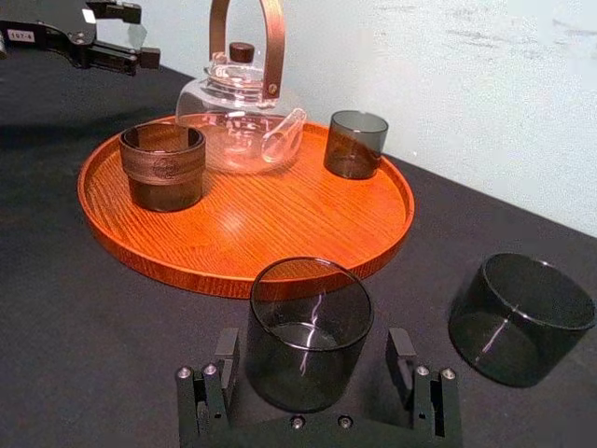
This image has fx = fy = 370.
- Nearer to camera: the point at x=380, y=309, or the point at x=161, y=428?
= point at x=161, y=428
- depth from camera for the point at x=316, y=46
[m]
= 0.520
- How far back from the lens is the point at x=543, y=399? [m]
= 0.224
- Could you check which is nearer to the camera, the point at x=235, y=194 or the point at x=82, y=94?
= point at x=235, y=194
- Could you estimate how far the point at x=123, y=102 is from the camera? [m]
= 0.546
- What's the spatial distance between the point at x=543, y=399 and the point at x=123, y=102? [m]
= 0.603
